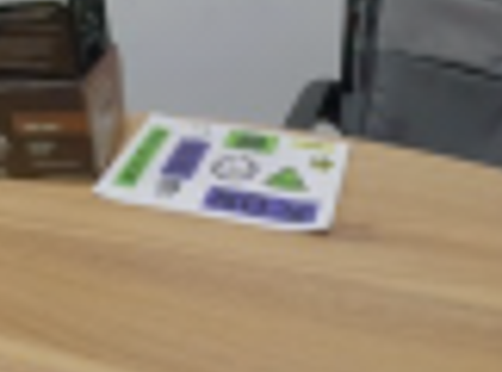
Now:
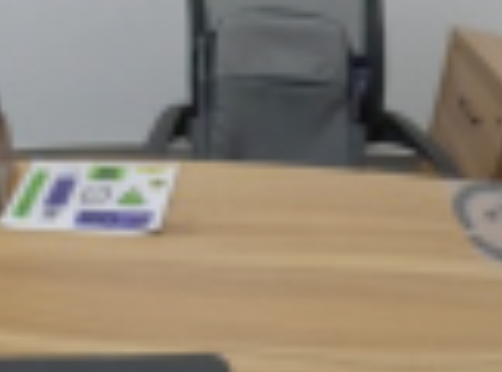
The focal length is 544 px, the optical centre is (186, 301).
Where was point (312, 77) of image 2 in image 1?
[487, 68]
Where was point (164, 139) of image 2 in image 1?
[308, 117]
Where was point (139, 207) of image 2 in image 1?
[296, 194]
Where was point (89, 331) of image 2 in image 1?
out of view
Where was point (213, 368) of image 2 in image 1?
out of view
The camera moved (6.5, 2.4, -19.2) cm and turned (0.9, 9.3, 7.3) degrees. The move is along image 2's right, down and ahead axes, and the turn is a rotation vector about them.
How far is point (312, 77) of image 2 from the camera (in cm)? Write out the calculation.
In image 1: (487, 68)
Lens distortion: too large to triangulate
Depth by eye ≈ 97.4 cm
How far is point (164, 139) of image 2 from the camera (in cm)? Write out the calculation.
In image 1: (308, 117)
Lens distortion: too large to triangulate
Depth by eye ≈ 100.0 cm
